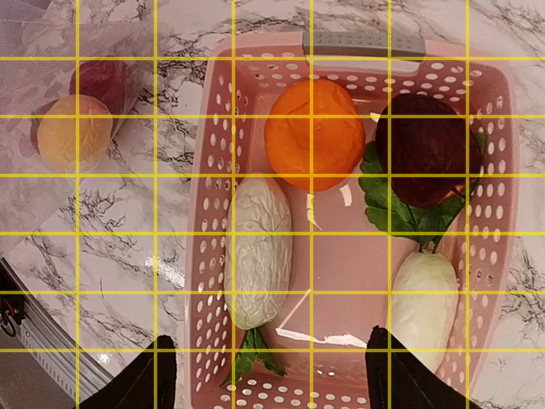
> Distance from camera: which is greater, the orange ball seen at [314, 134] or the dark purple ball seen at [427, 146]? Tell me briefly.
Farther: the orange ball
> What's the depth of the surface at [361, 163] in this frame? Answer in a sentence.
I'd estimate 0.233 metres.
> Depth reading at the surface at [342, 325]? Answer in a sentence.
It's 0.238 metres away.
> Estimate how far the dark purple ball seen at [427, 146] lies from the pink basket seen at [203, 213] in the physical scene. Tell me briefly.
Estimated: 0.152 metres.
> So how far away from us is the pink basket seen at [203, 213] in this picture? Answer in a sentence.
It's roughly 0.196 metres from the lens.
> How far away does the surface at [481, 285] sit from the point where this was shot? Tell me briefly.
Depth: 0.159 metres.
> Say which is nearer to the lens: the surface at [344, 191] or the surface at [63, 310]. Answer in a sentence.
The surface at [344, 191] is closest.
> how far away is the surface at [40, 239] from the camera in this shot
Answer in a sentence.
It's 0.348 metres away.
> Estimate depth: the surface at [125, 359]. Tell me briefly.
0.305 metres from the camera.
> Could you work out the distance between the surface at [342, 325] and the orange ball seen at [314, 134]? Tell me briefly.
0.164 metres or so.
